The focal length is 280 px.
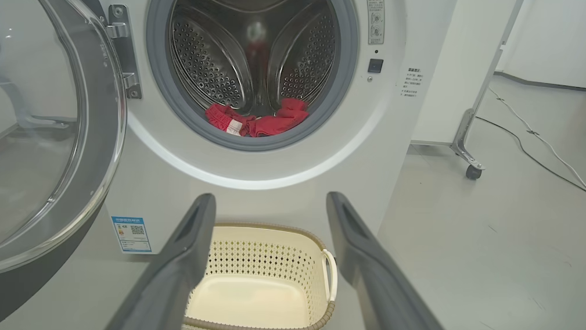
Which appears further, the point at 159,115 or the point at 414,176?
the point at 414,176

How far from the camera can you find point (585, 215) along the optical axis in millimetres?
1029

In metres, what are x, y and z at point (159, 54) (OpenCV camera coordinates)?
(-0.204, -0.170, 0.420)

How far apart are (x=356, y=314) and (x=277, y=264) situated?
0.608 ft

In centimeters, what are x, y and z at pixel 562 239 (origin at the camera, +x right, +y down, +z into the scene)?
(81.2, 22.5, 89.0)

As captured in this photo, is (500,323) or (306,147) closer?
(306,147)

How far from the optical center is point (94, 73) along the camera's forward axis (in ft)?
1.03

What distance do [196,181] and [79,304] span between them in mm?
337

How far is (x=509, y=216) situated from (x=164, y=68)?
109.3 cm

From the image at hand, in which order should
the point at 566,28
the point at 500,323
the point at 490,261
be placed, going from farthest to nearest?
1. the point at 566,28
2. the point at 490,261
3. the point at 500,323

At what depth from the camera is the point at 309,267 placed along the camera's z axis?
56.3 cm

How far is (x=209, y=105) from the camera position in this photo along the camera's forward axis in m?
0.52

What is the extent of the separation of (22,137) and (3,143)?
0.062ft

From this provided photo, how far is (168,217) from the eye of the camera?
550 mm

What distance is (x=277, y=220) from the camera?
58.2cm

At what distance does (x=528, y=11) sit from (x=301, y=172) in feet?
10.28

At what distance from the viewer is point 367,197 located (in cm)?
58.0

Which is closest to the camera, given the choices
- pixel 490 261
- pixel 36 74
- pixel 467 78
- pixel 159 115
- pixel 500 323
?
pixel 36 74

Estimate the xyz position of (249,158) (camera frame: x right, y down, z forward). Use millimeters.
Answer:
(-81, -10, 527)

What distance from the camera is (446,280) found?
69.3 centimetres

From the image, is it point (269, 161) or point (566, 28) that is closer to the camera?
point (269, 161)

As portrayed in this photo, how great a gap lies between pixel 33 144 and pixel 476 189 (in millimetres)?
1255

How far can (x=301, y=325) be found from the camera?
52.5cm
